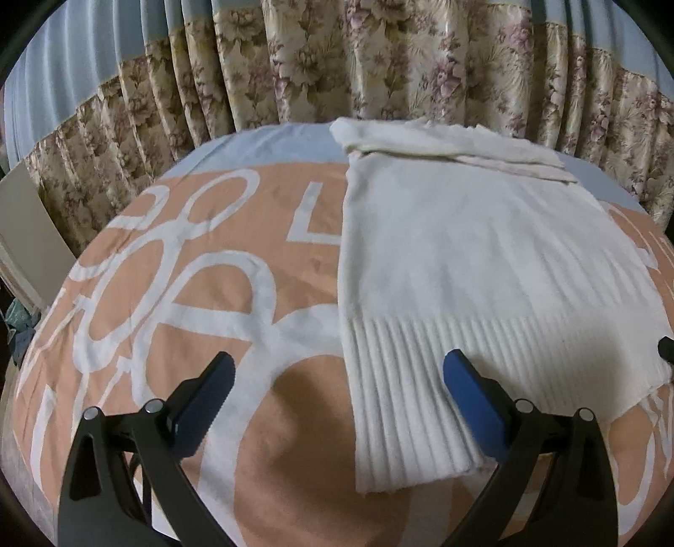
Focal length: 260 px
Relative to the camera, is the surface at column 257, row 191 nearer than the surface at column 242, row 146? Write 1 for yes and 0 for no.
1

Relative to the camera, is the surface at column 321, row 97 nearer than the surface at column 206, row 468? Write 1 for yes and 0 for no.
0

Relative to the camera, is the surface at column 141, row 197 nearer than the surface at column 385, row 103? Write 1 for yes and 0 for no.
1

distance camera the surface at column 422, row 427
about 9.7 cm

